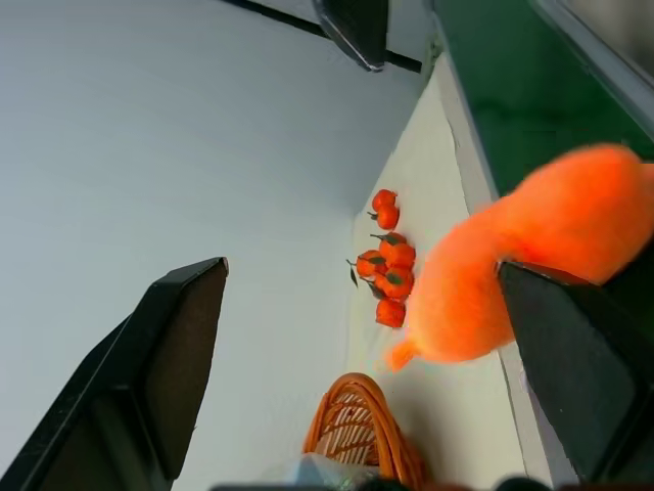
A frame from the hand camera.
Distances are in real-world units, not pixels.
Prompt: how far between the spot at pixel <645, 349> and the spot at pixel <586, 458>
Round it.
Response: 1 in

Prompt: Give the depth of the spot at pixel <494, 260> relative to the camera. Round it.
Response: 4 in

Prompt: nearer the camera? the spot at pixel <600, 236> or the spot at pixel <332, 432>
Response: The spot at pixel <600, 236>

